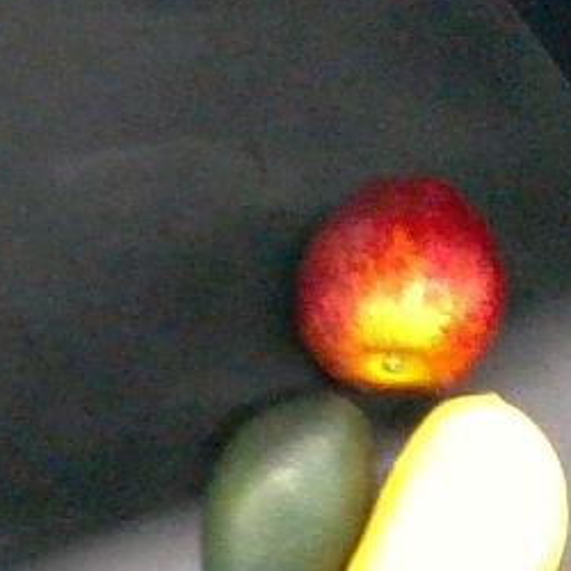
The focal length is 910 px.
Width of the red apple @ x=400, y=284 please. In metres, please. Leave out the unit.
0.074
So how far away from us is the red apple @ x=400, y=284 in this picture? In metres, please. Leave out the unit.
0.319
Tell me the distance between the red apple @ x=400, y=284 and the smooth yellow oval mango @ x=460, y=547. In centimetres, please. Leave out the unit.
9.2
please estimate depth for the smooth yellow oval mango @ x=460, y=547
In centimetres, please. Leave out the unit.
30.3
